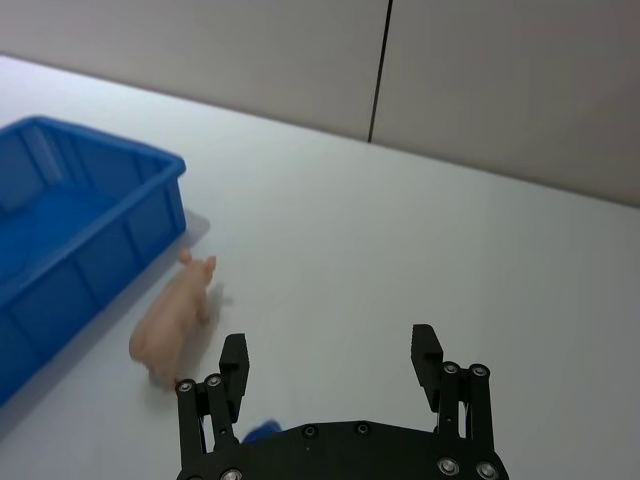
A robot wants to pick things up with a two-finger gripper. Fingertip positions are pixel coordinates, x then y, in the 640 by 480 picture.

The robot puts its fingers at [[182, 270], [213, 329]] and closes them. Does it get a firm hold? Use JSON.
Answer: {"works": false, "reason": "slips"}

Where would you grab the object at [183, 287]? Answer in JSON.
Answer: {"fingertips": [[141, 300], [230, 333]]}

